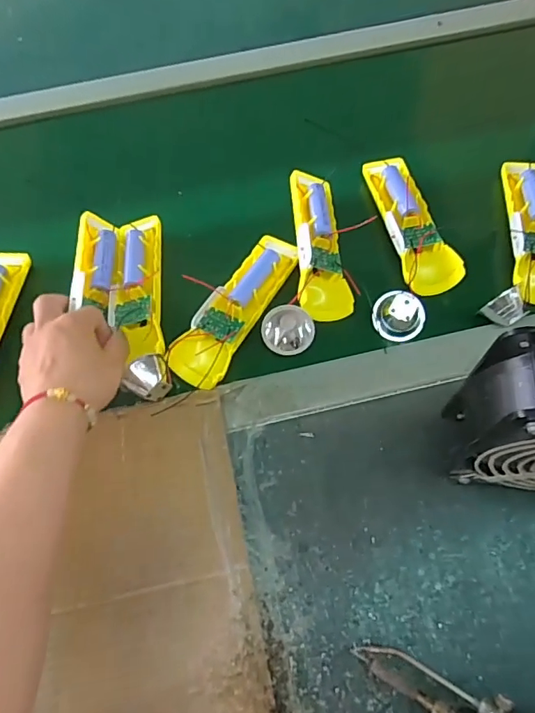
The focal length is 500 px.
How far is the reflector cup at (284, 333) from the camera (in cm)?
42.8
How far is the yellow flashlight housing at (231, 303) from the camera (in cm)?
44.3
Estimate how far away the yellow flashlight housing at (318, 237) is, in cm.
45.6
